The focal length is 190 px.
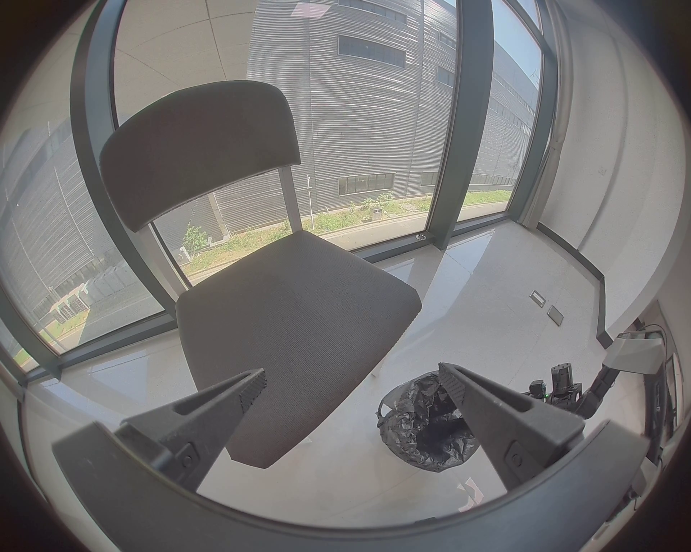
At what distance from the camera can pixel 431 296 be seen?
888mm

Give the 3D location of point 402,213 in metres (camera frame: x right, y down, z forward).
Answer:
(0.332, -0.371, 1.032)

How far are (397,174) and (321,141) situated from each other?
424mm

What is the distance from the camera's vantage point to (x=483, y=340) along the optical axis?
702 millimetres

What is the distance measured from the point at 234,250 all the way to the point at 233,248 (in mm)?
12

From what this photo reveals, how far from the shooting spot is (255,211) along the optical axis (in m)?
0.66

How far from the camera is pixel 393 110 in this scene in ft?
2.03

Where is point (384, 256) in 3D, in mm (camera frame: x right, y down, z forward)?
(229, -120, 1064)

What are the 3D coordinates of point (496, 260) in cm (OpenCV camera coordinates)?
(109.6, -11.8, 111.7)

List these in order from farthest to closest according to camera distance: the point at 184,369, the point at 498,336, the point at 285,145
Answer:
the point at 498,336 > the point at 184,369 > the point at 285,145

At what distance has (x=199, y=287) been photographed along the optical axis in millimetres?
327

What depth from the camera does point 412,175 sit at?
892mm

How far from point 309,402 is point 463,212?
1.62 m

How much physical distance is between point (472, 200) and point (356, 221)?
1084 millimetres

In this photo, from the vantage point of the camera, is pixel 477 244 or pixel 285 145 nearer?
pixel 285 145

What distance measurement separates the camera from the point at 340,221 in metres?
0.88

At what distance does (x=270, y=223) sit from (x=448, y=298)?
3.001ft

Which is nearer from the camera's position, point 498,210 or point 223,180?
point 223,180

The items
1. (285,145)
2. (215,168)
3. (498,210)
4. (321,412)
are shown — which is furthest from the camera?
(498,210)

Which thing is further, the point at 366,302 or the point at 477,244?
the point at 477,244

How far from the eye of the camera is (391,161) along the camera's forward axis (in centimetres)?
78.6

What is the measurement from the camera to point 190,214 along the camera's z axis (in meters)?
0.54

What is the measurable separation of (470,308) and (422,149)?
2.796 ft
